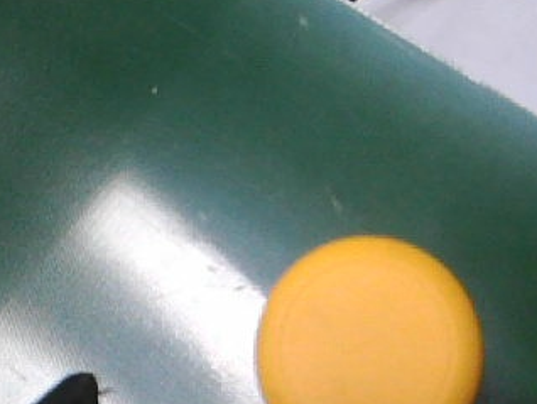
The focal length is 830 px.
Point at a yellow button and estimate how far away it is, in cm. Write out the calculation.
Pixel: (367, 338)
Opposite edges: (257, 355), (482, 355)
Span in pixels = 482 - 257 = 225 px
Physical span ~ 3.5 cm
Depth = focal length * physical span / span in pixels = 830 * 3.5 / 225 = 12.9 cm
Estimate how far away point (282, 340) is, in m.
0.13
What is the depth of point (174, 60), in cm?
23.5
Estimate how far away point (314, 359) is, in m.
0.13
